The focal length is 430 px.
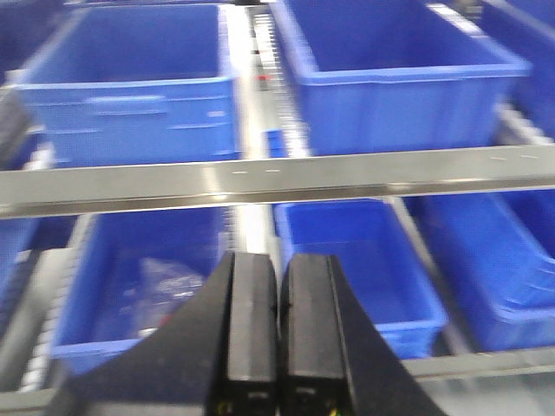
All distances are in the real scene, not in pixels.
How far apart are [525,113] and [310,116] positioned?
18.79 inches

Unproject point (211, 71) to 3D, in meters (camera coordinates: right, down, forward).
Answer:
(-0.137, -0.286, 1.048)

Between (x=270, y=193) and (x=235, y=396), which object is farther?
(x=270, y=193)

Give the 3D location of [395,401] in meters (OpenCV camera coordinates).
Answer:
(0.020, 0.033, 0.066)

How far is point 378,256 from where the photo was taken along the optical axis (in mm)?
1147

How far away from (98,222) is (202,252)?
30.1 centimetres

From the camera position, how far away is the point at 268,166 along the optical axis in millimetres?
682

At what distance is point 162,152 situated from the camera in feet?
2.282

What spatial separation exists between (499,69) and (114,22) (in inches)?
29.96

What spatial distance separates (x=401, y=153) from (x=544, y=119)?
13.73 inches

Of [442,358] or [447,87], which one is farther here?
[442,358]

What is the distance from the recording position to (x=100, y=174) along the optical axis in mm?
687

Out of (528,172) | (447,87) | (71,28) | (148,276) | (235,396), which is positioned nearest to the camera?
(235,396)

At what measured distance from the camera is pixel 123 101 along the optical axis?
2.116 ft

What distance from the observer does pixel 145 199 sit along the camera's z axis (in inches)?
27.54

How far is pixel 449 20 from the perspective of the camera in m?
0.854

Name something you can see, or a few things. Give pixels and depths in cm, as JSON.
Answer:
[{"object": "shelf rail", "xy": [260, 178], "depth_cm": 68.8}]

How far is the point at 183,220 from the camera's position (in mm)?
1225
